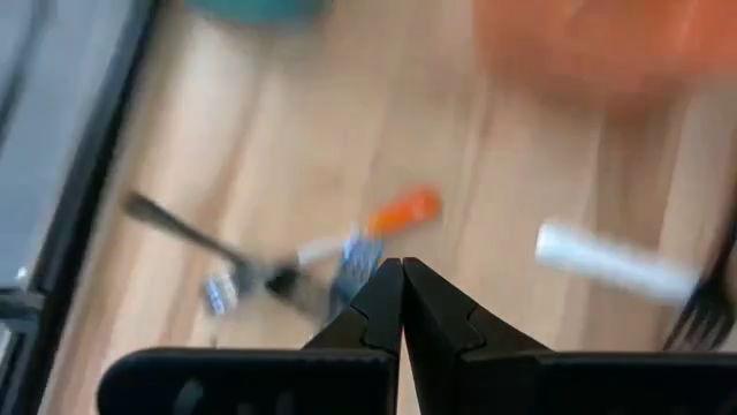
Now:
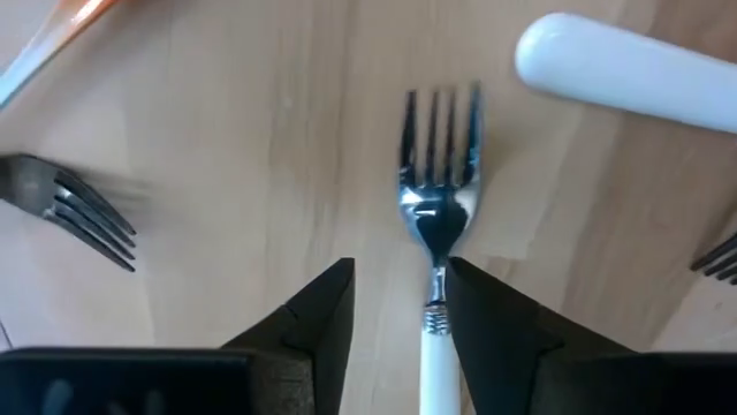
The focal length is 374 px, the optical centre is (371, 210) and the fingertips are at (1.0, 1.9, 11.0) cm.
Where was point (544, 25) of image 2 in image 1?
[546, 229]
